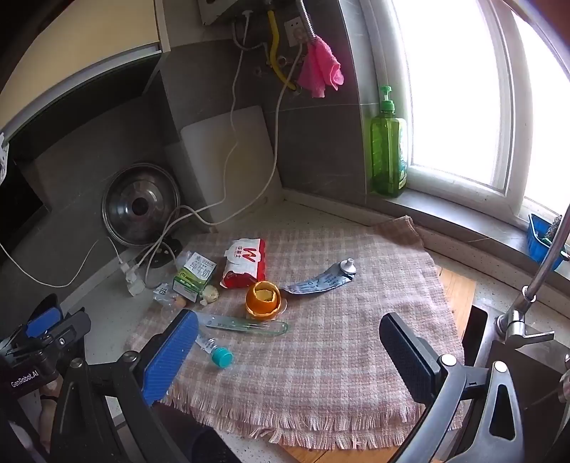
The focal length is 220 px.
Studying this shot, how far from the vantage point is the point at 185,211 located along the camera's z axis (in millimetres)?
786

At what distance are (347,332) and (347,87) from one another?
51.1 centimetres

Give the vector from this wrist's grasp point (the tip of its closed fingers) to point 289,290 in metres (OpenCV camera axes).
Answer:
(0.004, 0.049, 0.300)

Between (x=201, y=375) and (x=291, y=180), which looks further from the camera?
(x=291, y=180)

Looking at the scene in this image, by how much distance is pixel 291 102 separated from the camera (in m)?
0.527

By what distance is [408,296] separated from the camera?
351 millimetres

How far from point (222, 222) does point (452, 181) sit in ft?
2.215

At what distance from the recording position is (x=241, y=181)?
65.1 cm

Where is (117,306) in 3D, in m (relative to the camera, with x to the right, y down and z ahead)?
(-0.515, 0.179, 0.501)

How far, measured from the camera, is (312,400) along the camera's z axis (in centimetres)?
24.7

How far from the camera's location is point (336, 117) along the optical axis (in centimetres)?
46.8

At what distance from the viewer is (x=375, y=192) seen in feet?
1.784

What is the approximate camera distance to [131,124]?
53.4cm

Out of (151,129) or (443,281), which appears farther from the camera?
(151,129)

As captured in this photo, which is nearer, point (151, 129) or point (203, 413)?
point (203, 413)

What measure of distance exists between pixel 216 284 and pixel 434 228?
0.537 meters

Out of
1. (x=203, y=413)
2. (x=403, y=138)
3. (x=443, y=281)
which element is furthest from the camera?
(x=403, y=138)

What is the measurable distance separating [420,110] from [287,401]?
0.686 m

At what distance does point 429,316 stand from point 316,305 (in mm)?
207

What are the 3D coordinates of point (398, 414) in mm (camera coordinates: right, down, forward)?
(146, 220, 198)

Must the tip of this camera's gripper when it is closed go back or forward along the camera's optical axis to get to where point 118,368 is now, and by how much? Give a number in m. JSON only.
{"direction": "back", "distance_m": 0.075}

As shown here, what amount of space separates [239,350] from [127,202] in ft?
2.025

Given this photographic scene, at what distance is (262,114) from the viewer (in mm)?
612

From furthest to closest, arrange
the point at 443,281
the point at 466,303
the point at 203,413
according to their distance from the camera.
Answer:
the point at 443,281, the point at 466,303, the point at 203,413

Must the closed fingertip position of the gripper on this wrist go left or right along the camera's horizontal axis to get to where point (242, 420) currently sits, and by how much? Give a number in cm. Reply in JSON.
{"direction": "left", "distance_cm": 6.7}

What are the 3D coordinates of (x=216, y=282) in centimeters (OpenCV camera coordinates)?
(-17.1, 8.4, 50.5)

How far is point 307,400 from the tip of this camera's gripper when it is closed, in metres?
0.215
